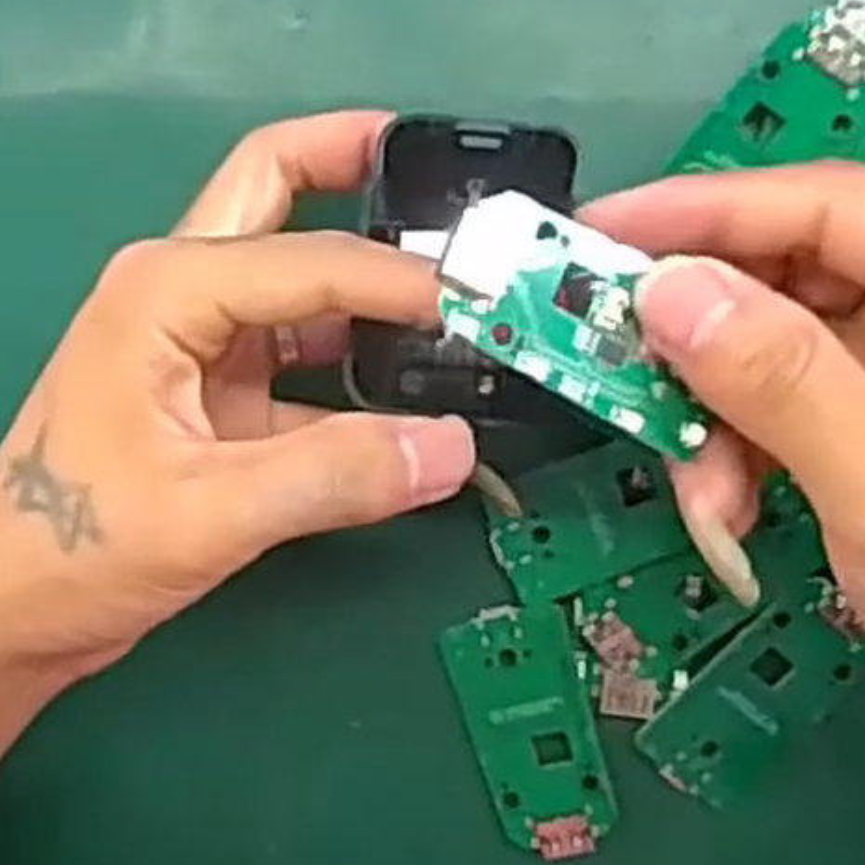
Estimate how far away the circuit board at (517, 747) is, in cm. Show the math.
Edges: (494, 607), (577, 856)
True size ≈ 6.7 cm
Size in the image = √((577 - 494)² + (856 - 607)²) = 262 px
Focal length ≈ 1390 px
Distance from the camera = focal length · true size / size in the image = 1390 · 6.7 / 262 = 35.5 cm
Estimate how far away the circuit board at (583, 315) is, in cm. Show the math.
Edges: (438, 261), (708, 416)
True size ≈ 5.8 cm
Size in the image = √((708 - 438)² + (416 - 261)²) = 311 px
Distance from the camera = focal length · true size / size in the image = 1390 · 5.8 / 311 = 25.9 cm
